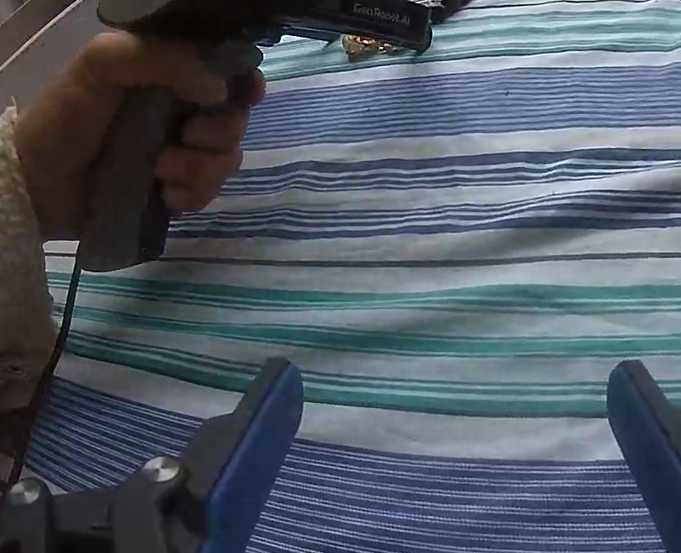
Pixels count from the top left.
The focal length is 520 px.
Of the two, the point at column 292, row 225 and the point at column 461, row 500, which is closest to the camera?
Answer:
The point at column 461, row 500.
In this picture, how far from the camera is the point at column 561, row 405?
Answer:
Around 14.9 cm.
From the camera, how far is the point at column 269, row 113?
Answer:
Around 29.8 cm.
